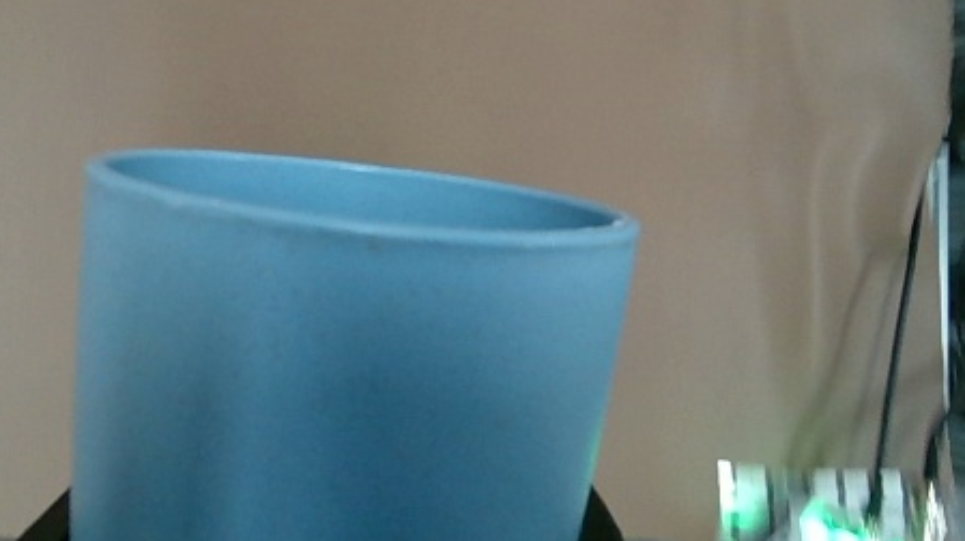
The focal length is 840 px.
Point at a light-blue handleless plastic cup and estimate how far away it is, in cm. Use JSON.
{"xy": [349, 363], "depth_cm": 8.6}
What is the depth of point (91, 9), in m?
0.51
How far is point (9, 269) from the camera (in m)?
0.47
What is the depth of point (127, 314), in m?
0.09
